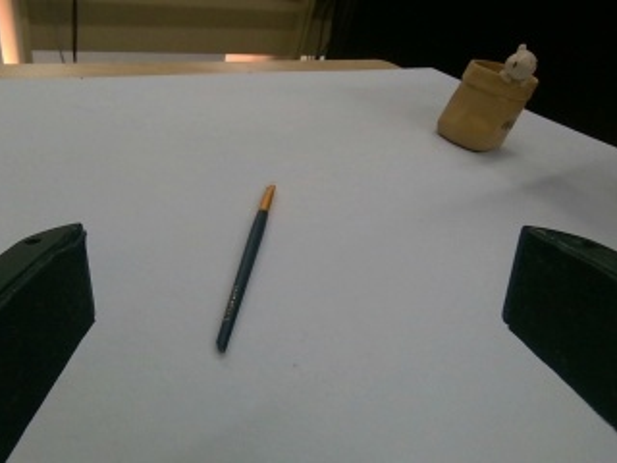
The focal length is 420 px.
Would you mind estimating how wide the small tan cup is in inches? Just the number.
2.6

what is distance of the small tan cup to the camera
[inches] Just the number.
16.2

